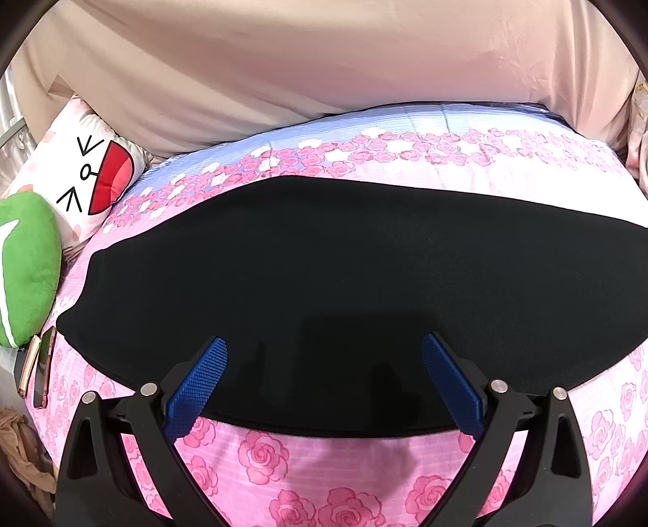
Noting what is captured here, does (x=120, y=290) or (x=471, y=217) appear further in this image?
(x=120, y=290)

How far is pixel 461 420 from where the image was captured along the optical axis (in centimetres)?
6.5

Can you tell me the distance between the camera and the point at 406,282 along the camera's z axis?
16.9 cm

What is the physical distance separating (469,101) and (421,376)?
0.486 m

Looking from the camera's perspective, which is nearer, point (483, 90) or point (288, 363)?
point (288, 363)

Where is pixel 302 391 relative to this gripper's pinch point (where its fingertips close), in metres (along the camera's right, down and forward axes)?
(-0.012, 0.043, 0.007)

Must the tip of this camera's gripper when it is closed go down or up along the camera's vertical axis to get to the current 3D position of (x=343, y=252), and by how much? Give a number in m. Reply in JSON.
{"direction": "up", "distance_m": 0.043}

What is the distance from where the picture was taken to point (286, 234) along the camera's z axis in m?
0.220

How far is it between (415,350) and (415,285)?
0.047m

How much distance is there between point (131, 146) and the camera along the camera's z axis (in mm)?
441

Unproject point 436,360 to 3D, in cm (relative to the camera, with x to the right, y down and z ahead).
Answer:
(5.0, 4.2, 9.4)

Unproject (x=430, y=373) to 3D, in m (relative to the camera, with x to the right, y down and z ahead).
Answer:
(0.050, 0.050, 0.099)

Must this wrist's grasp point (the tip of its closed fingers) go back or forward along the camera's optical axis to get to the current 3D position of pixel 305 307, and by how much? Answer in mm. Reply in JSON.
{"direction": "forward", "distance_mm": 43}

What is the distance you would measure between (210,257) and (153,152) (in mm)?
499

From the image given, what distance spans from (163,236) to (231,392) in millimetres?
213

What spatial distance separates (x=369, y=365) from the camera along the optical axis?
140 mm

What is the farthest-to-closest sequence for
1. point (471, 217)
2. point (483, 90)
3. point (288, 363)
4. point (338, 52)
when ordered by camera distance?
point (483, 90) → point (338, 52) → point (471, 217) → point (288, 363)

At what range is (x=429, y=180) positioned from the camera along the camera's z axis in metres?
0.248

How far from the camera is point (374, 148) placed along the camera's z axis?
12.43 inches

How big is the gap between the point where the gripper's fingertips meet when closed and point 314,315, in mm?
38

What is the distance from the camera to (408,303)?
0.521 ft

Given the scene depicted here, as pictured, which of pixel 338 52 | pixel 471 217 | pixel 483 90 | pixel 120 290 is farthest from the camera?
pixel 483 90

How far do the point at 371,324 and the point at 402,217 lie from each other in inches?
3.94

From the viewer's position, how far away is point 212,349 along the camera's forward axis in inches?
3.79

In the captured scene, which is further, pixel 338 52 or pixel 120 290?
pixel 338 52

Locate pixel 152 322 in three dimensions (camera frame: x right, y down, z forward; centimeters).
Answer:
(-16.0, 5.5, 19.1)

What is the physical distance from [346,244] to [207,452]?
19.3 centimetres
